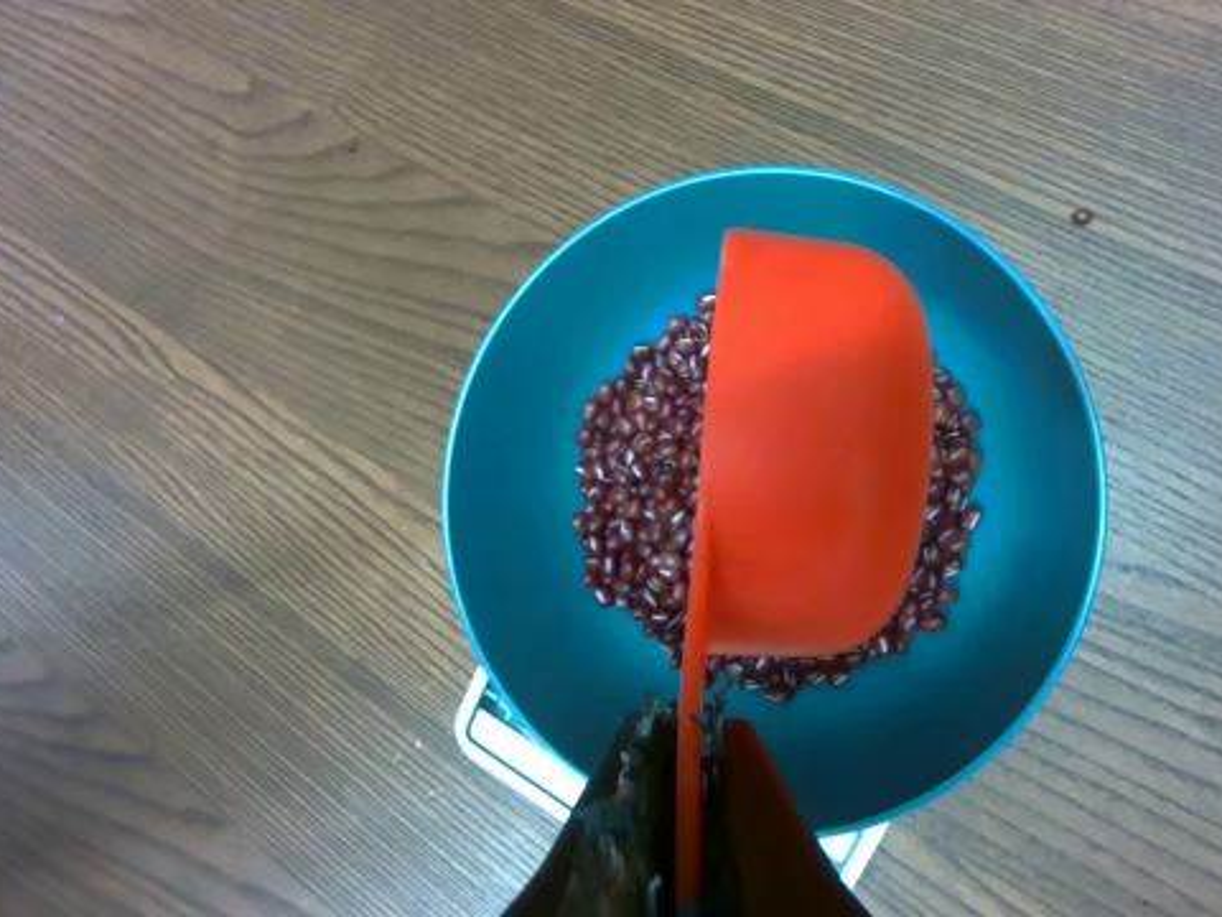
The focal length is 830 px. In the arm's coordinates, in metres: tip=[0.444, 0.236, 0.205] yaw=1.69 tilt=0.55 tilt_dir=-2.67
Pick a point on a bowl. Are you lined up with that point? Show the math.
Bowl: at (882, 739)
Where the gripper would land: (829, 602)
Gap right in the image ~ 0.018 m
Gap up in the image ~ -0.031 m
Image right, in the arm's axes = (cos(yaw), sin(yaw)) = (cos(1.69), sin(1.69)) = (-0.119, 0.993)
Image up, in the arm's axes = (-sin(yaw), cos(yaw)) = (-0.993, -0.119)
Move = gap right * image right + gap up * image up = 0.018 * (-0.119, 0.993) + (-0.031) * (-0.993, -0.119) = (0.029, 0.022) m
Target = tip + move = (0.444, 0.236) + (0.029, 0.022) = (0.473, 0.258) m
Length of the move = sqrt(0.029**2 + 0.022**2) = 0.036 m
Lined up (within 0.02 m)? 0.036 >= 0.02, so no
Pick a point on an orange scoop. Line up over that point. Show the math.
Orange scoop: at (813, 449)
Where the gripper would land: (829, 602)
Gap right in the image ~ 0.012 m
Gap up in the image ~ 0.035 m
Image right, in the arm's axes = (cos(yaw), sin(yaw)) = (cos(1.69), sin(1.69)) = (-0.119, 0.993)
Image up, in the arm's axes = (-sin(yaw), cos(yaw)) = (-0.993, -0.119)
Move = gap right * image right + gap up * image up = 0.012 * (-0.119, 0.993) + 0.035 * (-0.993, -0.119) = (-0.036, 0.008) m
Target = tip + move = (0.444, 0.236) + (-0.036, 0.008) = (0.408, 0.244) m
Length of the move = sqrt((-0.036)**2 + 0.008**2) = 0.037 m
Already lined up (within 0.02 m)? 0.037 >= 0.02, so no
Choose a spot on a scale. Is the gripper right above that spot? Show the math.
Scale: at (492, 737)
Where the gripper would land: (829, 602)
Gap right in the image ~ -0.123 m
Gap up in the image ~ -0.053 m
Image right, in the arm's axes = (cos(yaw), sin(yaw)) = (cos(1.69), sin(1.69)) = (-0.119, 0.993)
Image up, in the arm's axes = (-sin(yaw), cos(yaw)) = (-0.993, -0.119)
Move = gap right * image right + gap up * image up = -0.123 * (-0.119, 0.993) + (-0.053) * (-0.993, -0.119) = (0.067, -0.116) m
Target = tip + move = (0.444, 0.236) + (0.067, -0.116) = (0.511, 0.120) m
Length of the move = sqrt(0.067**2 + (-0.116)**2) = 0.134 m
Lined up (within 0.02 m)? 0.134 >= 0.02, so no
